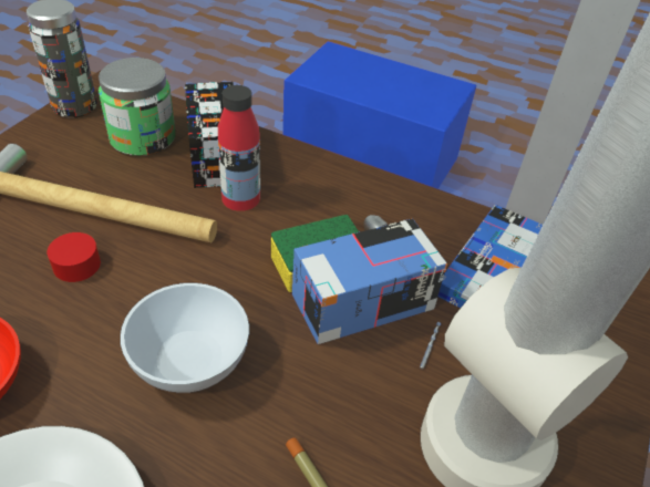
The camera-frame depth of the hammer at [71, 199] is 69.0 cm.
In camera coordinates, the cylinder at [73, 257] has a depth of 62.4 cm.
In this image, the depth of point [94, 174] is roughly 75.7 cm.
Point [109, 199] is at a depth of 68.8 cm.
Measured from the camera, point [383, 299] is 59.0 cm away.
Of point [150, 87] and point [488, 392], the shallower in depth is point [488, 392].
